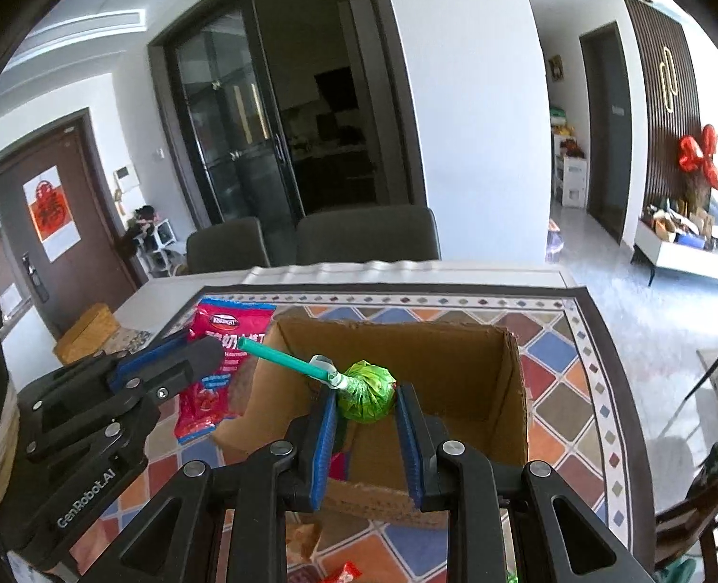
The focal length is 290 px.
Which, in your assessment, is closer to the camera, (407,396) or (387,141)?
(407,396)

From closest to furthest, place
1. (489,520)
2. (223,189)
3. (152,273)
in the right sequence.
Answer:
(489,520) < (223,189) < (152,273)

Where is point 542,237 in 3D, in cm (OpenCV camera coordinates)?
(87.2, -27.5, 118.8)

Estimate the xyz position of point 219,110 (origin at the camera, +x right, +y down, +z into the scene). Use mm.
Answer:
(-832, -1099, 1372)

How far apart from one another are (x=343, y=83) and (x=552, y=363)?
347.1cm

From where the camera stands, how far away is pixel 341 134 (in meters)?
3.112

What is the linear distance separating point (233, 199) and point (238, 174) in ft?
0.626

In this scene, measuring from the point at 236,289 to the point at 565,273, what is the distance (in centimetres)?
78.2

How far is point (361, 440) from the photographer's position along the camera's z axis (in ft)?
0.987

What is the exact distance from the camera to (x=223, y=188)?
170.8 cm

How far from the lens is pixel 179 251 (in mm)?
1781

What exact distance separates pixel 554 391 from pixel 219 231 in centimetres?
101.3

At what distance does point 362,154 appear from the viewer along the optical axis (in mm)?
2984

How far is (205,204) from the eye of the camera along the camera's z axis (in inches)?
69.45

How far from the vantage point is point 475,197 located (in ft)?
3.935

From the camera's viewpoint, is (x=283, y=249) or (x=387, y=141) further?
(x=283, y=249)

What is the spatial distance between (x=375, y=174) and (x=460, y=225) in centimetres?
56.6

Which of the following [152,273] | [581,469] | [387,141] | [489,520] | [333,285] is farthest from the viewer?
[152,273]

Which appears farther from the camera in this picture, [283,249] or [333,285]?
[283,249]

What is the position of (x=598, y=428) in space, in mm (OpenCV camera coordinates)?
(289, 159, 234)

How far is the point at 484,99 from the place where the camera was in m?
0.932

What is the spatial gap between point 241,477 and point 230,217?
80.07 inches

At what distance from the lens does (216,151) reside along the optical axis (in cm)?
154.5
